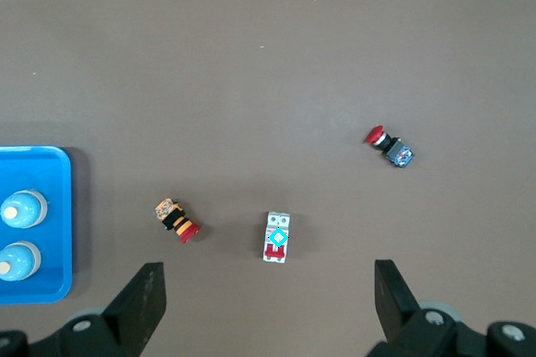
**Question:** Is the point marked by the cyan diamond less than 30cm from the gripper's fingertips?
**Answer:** No.

